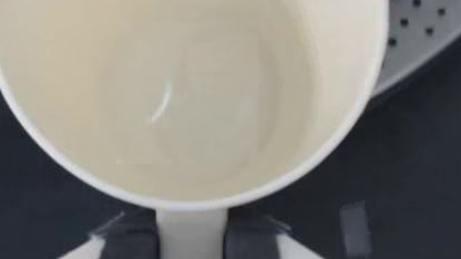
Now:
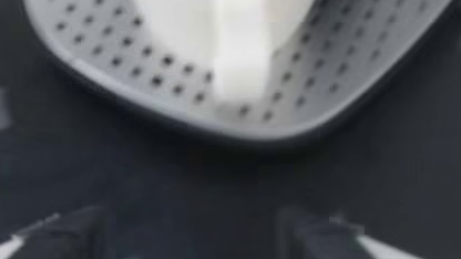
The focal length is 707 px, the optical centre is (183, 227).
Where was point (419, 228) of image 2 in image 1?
[434, 242]
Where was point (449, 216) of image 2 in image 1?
out of view
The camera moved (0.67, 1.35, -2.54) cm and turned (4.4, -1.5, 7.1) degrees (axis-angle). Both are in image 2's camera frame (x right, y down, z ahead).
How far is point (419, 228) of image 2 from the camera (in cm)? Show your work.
In image 1: (434, 242)
Lens distortion: small
With the camera's turn undone = (434, 242) rotated by (-4.4, 1.5, -7.1) degrees = (459, 264)
Shift in x = 459 − 419 = 40 px
Pixels from centre = 459 − 183 = 276 px
Depth = (focal length × move right − pixels from centre × move ahead) ÷ shift = (707 × 0.67 − 276 × (-2.54)) ÷ 40 = (473.69 − (-701.04)) ÷ 40 = 1174.73 ÷ 40 = 29.4 cm
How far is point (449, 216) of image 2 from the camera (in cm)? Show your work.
In image 1: out of view, so can't triangulate
Estimated depth ≈ 29.7 cm
